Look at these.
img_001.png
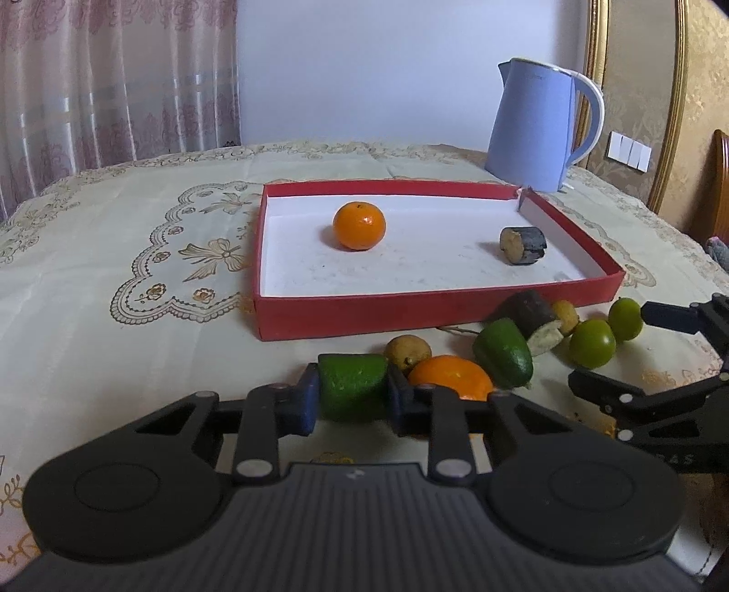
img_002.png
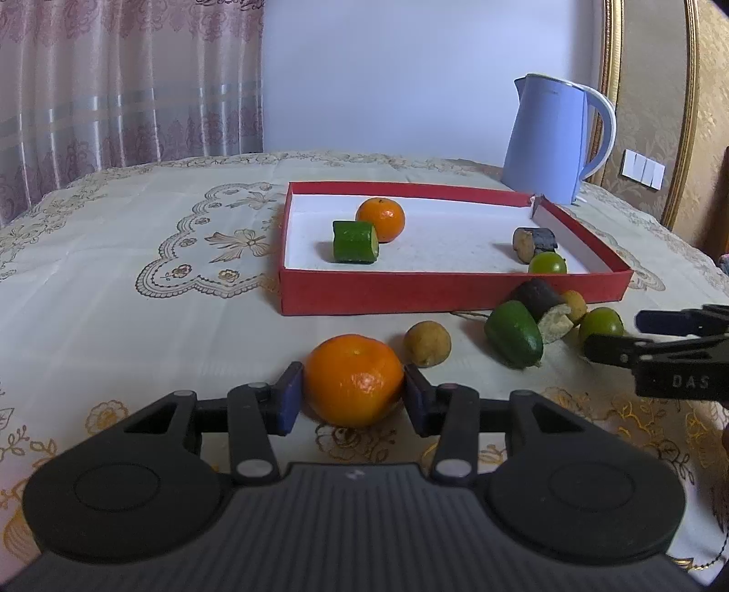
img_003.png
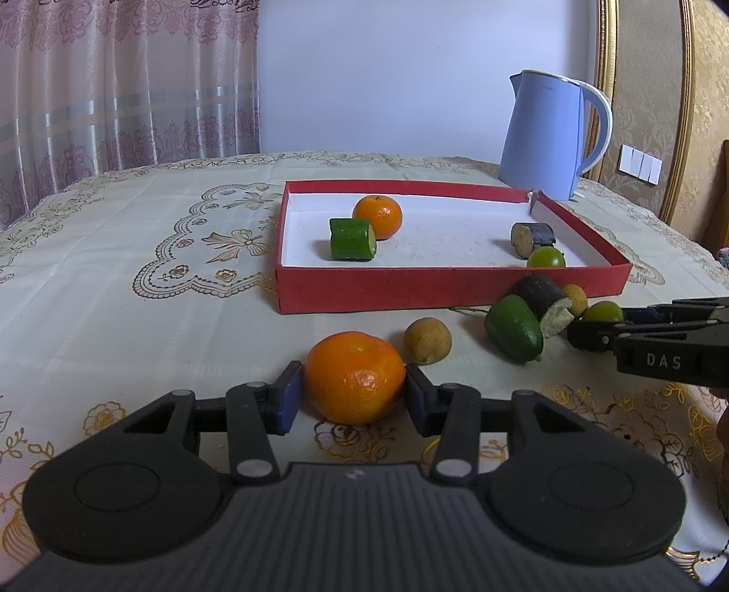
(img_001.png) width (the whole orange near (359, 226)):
4.5 centimetres
